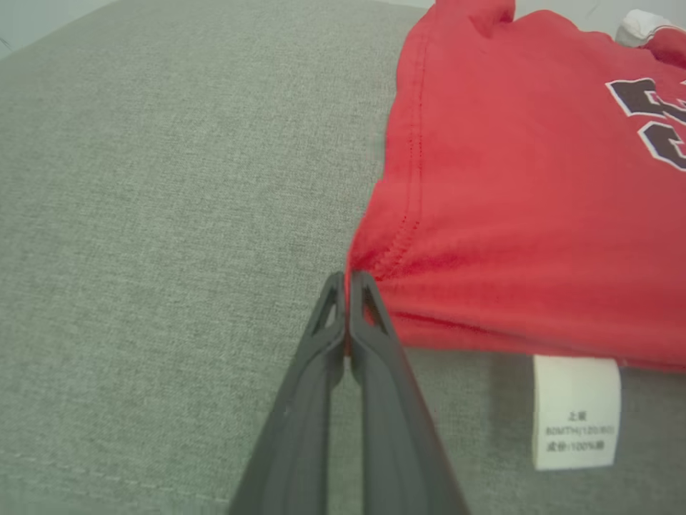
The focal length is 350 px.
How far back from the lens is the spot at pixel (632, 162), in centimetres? 17.4cm.
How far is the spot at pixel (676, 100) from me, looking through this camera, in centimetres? 21.3cm.
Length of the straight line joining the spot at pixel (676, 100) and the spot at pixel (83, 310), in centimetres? 34.6cm.
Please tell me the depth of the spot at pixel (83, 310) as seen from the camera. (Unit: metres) 0.129m.
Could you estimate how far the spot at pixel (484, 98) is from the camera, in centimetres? 20.4cm.
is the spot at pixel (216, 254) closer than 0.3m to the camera Yes.
